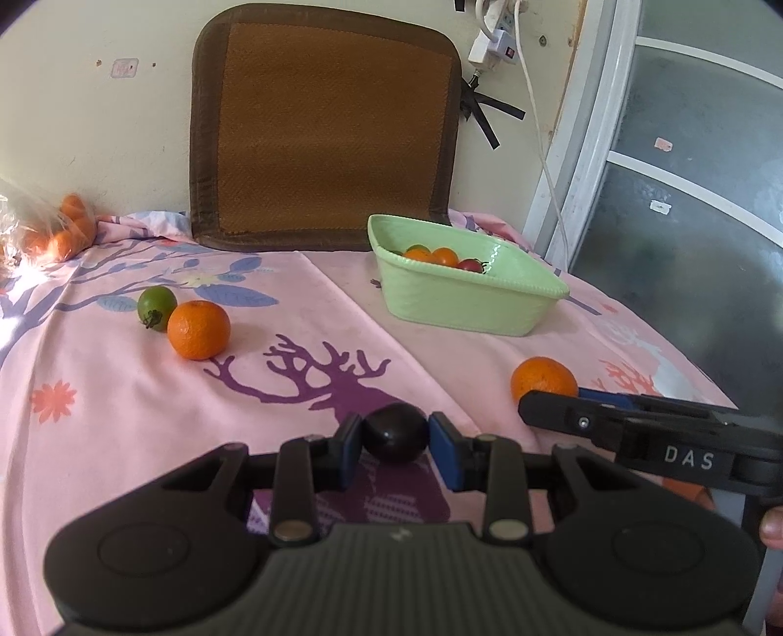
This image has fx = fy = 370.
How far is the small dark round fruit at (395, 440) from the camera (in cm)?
15.2
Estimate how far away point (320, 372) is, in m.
0.205
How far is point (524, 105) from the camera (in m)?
0.552
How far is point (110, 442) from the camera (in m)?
0.120
